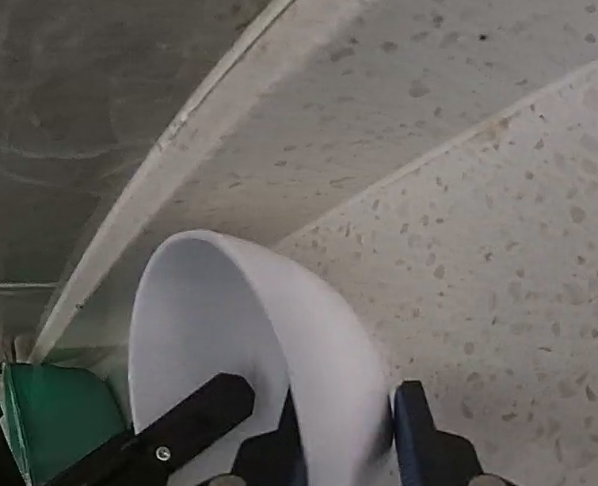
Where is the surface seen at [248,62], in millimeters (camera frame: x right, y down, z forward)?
(-11, -37, 95)

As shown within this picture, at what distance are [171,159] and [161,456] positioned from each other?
0.102 m

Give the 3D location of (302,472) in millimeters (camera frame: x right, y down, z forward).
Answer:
(0, 47, 92)

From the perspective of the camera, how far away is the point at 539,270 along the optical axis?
10.3 cm

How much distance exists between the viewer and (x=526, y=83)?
0.317 feet

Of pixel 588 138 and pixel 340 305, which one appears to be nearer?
pixel 588 138

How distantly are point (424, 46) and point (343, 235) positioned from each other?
7.6 centimetres

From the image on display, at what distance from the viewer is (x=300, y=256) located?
6.59 inches

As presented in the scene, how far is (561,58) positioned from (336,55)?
1.93 inches

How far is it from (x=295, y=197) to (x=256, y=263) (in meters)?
0.034

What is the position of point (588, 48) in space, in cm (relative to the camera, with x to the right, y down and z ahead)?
(6.0, -4.2, 8.4)

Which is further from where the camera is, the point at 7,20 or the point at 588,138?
the point at 588,138

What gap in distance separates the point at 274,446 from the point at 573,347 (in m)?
0.070

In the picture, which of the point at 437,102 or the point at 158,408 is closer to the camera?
the point at 437,102

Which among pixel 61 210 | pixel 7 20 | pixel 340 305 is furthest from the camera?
pixel 61 210

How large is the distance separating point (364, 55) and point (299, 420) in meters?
0.075

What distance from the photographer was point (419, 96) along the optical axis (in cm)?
10.0

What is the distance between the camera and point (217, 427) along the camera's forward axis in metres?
0.168

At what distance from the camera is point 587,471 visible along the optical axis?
89 millimetres

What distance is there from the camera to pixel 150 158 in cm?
13.2

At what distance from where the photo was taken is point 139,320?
17.0 centimetres

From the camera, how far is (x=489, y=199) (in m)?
0.113

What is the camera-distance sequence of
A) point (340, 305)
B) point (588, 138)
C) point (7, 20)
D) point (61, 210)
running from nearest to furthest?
point (7, 20) < point (588, 138) < point (340, 305) < point (61, 210)
